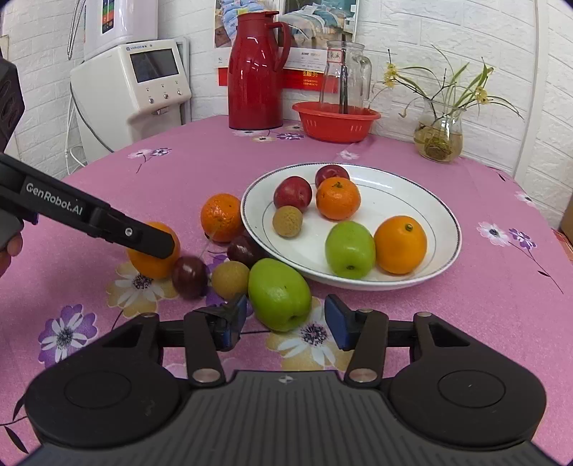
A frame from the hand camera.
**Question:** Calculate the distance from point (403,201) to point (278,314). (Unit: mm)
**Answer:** 204 millimeters

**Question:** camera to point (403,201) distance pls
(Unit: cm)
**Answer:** 27.9 centimeters

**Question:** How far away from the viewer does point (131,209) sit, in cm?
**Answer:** 28.3 centimeters

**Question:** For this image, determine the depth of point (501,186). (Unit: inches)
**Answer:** 15.2 inches

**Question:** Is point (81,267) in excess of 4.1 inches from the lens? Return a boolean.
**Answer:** true

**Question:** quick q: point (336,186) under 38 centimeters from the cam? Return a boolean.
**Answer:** true

